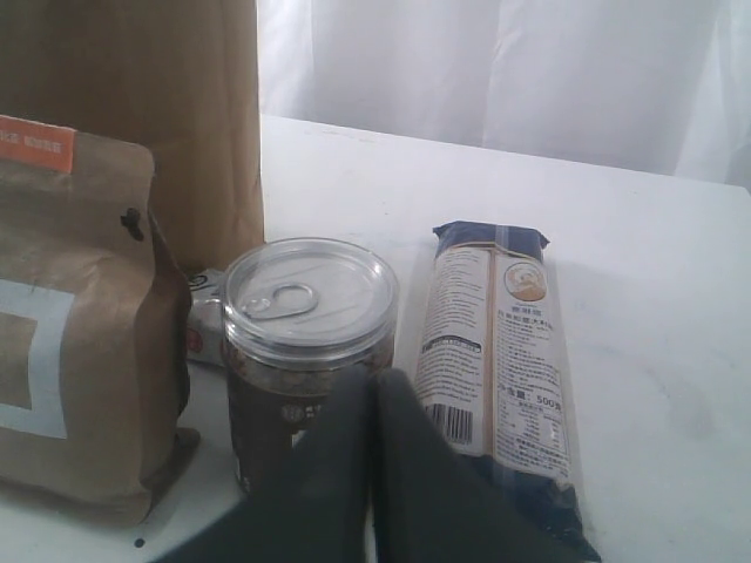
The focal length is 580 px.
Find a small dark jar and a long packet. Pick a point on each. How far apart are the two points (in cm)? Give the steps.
Small dark jar: at (306, 365), depth ~ 23.7 cm
Long packet: at (499, 340), depth ~ 37.7 cm
Difference across the image ~ 10.9 cm
Depth difference = 37.7 - 23.7 = 14.0 cm
Straight-line distance = sqrt(difference across the image**2 + depth difference**2) = sqrt(10.9**2 + 14.0**2) = 17.7 cm
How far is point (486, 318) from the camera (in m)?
0.40
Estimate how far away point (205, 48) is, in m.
0.33
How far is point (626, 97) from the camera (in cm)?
73.8
